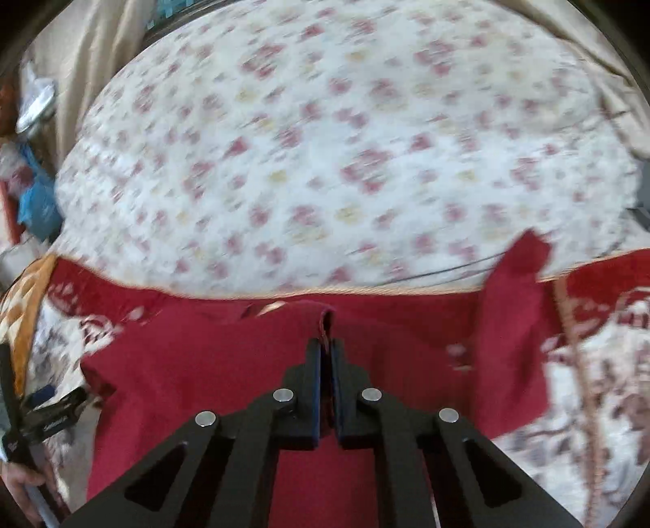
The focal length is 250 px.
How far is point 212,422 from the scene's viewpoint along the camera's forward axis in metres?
0.06

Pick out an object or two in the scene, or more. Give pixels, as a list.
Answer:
- dark red shirt [194, 366]

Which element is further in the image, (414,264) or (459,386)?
(414,264)

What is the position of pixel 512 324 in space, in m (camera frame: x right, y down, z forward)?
(0.232, 0.055, 0.235)

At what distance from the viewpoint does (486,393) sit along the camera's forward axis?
15.9 cm

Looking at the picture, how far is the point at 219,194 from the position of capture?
32.4cm

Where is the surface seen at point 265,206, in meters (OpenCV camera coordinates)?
(-0.074, -0.098, 0.318)

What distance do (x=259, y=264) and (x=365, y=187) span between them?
177 mm

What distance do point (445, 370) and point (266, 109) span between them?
38.9 cm

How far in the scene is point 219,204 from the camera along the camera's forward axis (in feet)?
1.07

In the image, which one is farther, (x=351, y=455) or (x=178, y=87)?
(x=178, y=87)

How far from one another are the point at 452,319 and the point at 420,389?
12.3 centimetres

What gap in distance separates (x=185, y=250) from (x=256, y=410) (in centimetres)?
35.9

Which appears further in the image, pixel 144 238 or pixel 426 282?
pixel 144 238

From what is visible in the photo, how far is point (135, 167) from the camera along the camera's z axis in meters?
0.35

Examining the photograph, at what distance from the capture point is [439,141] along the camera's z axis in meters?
0.28

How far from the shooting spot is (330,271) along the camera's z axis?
0.33 meters

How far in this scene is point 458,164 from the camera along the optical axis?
0.28 meters
